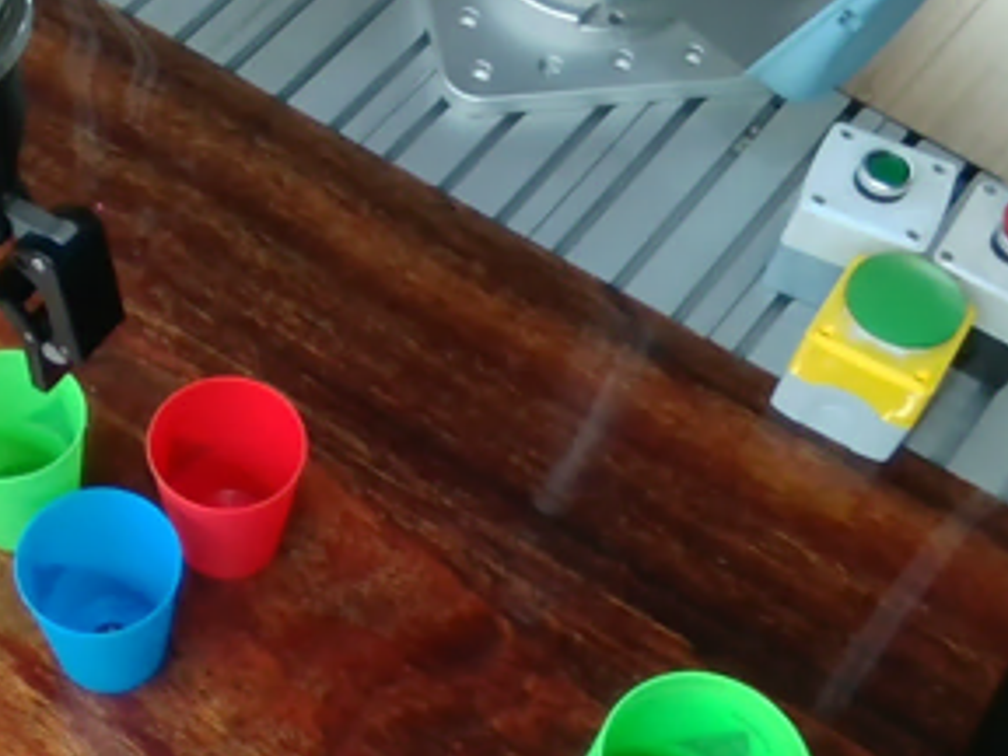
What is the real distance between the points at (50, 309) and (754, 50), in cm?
51.0
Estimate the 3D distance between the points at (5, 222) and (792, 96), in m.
0.53
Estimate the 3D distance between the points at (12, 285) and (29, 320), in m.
0.01
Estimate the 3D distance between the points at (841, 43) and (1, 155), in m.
0.52
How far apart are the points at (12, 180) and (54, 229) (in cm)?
2.4
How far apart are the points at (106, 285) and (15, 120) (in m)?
0.07
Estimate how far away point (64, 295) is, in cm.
55.4
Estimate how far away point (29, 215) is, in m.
0.55
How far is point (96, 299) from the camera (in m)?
0.58
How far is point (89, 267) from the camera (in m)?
0.56
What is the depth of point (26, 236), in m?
0.55
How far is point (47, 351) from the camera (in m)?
0.61
